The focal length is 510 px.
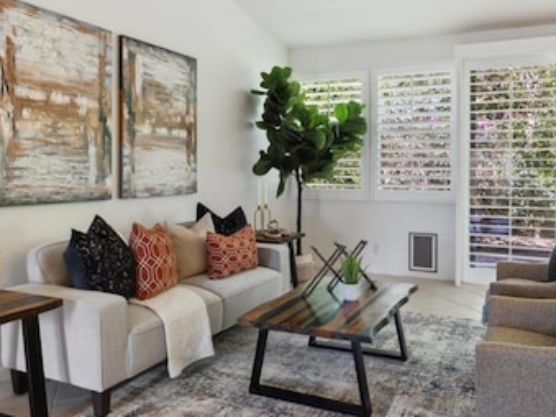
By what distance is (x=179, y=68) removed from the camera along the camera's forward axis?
4507 millimetres

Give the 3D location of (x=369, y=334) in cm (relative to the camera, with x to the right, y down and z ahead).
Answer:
(47, 63, 262)

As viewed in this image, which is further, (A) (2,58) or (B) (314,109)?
(B) (314,109)

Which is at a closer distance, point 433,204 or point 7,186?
point 7,186

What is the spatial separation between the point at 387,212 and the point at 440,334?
2255 millimetres

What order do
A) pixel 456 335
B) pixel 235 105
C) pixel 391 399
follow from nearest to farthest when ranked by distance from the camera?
pixel 391 399
pixel 456 335
pixel 235 105

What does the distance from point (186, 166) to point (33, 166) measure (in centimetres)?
155

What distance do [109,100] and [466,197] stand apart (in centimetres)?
361

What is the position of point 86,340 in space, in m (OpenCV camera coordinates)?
(-0.96, 0.66, 2.69)

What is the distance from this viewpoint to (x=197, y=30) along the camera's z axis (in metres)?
4.73

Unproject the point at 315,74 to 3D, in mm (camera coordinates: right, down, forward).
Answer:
(475, -1655, 6260)

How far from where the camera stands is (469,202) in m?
5.30

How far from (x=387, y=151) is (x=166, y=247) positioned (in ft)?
10.7

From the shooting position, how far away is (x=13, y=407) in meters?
2.90

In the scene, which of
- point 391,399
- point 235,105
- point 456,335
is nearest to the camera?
point 391,399

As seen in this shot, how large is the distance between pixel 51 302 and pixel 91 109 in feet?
5.21

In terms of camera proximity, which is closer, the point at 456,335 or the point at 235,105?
the point at 456,335

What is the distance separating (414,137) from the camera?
5745 mm

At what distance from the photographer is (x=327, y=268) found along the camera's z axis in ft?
11.7

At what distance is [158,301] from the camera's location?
10.5 feet

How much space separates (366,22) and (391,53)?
2.05ft

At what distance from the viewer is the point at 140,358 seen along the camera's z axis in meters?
2.88

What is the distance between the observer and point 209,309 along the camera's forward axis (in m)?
3.49
